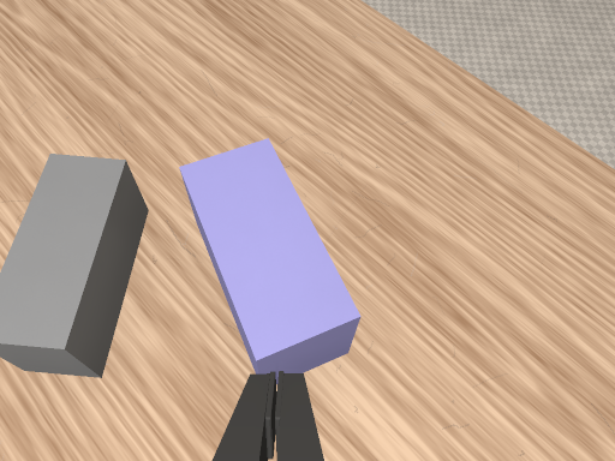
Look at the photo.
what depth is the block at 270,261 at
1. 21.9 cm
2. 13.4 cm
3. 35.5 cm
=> 1. 21.9 cm
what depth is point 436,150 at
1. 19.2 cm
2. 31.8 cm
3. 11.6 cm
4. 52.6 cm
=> 2. 31.8 cm
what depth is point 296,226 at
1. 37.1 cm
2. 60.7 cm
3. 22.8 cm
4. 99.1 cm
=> 3. 22.8 cm
